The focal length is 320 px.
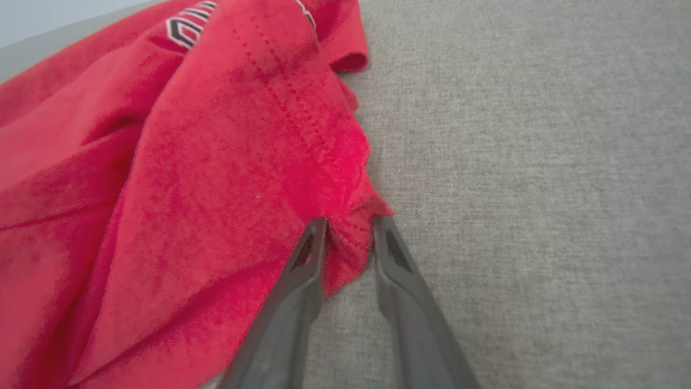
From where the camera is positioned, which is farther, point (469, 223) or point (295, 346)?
point (469, 223)

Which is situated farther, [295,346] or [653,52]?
[653,52]

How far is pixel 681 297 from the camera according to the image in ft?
0.24

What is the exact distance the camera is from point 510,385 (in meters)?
0.08

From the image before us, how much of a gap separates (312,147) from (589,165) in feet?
0.30

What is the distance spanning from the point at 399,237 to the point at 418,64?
96 mm

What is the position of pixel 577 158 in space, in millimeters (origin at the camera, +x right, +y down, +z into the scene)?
(78, -12, 102)

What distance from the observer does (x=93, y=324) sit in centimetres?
10.4

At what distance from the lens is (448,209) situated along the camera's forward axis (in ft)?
0.35

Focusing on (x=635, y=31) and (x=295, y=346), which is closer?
(x=295, y=346)

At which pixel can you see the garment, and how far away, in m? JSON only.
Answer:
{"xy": [173, 187], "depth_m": 0.104}

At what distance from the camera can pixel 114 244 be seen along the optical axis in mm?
110

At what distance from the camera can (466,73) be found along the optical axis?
5.41 inches

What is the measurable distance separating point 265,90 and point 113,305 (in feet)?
0.28

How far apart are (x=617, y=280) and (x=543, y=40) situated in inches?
4.28

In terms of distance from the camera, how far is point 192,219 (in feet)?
0.34

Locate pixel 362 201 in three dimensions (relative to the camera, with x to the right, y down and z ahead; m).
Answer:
(0.006, 0.002, 0.103)

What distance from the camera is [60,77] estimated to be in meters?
0.14
